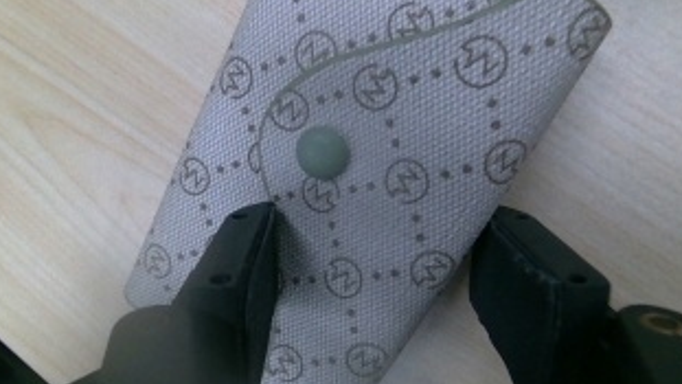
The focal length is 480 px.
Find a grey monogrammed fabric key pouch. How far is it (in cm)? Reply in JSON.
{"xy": [389, 53], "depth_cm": 7.0}
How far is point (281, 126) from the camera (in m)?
0.08
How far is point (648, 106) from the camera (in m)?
0.09
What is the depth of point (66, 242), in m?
0.14
